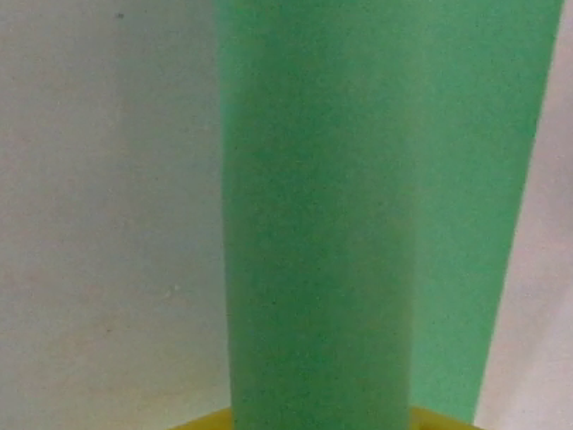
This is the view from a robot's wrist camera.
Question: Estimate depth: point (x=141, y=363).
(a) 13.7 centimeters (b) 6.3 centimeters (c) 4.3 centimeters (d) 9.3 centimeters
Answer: (d) 9.3 centimeters

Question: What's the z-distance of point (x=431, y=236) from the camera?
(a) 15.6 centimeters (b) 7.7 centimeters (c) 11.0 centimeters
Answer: (c) 11.0 centimeters

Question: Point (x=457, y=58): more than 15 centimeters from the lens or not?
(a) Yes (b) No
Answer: (b) No

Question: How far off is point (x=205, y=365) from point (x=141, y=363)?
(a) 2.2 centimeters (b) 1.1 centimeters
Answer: (b) 1.1 centimeters

